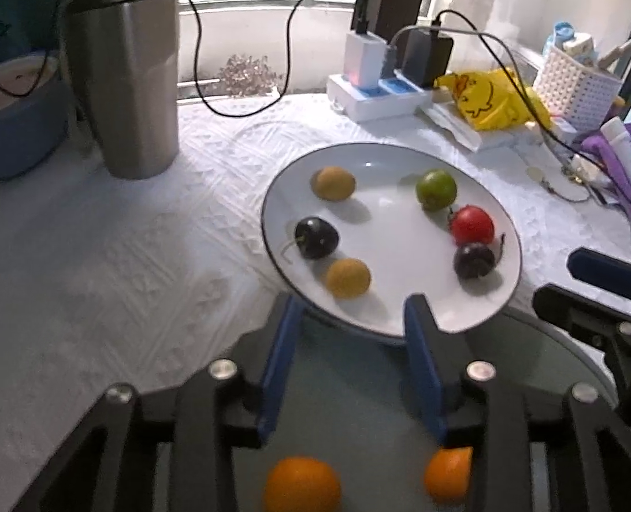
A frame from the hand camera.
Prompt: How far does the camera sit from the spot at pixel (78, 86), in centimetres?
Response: About 19.4 centimetres.

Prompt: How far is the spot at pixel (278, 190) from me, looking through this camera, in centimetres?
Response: About 23.8 centimetres.

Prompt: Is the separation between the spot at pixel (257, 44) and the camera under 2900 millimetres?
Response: Yes.

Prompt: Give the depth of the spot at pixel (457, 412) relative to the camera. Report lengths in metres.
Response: About 0.072 metres.

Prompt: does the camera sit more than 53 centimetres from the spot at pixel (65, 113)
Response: No.

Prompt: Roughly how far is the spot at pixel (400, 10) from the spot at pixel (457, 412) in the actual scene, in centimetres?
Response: About 47.0 centimetres.

